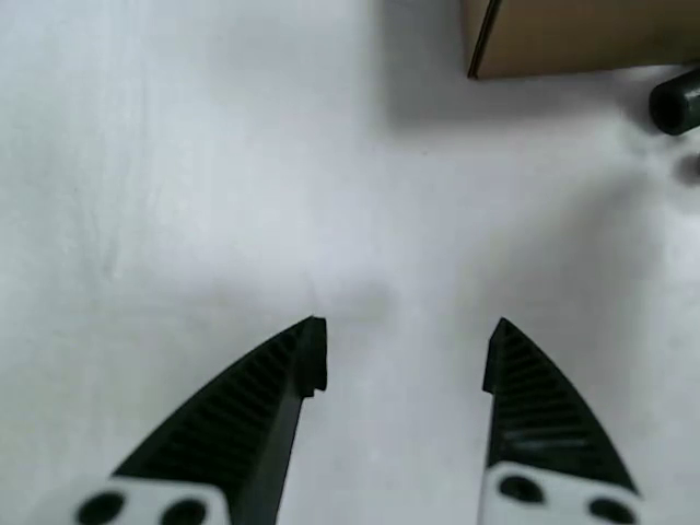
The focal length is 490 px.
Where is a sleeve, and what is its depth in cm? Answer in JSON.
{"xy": [678, 98], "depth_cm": 15.9}
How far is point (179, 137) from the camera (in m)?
0.187
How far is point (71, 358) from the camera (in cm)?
17.3
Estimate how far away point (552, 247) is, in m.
0.170
